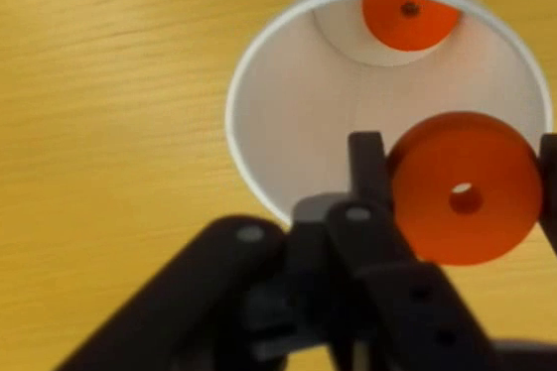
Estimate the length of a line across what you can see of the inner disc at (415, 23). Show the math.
Physical span ≈ 3.6 cm
Endpoints: (364, 23), (458, 23)
Apparent span = 458 − 364 = 94 px
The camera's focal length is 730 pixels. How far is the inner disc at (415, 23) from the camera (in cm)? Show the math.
Depth = focal length × physical span ÷ apparent span = 730 × 3.6 ÷ 94 = 28.0 cm
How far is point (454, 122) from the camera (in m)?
0.161
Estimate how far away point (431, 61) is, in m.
0.300
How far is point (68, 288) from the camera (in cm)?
39.0
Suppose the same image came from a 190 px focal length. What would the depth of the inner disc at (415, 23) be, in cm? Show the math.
Depth = focal length × physical span ÷ apparent span = 190 × 3.6 ÷ 94 = 7.3 cm
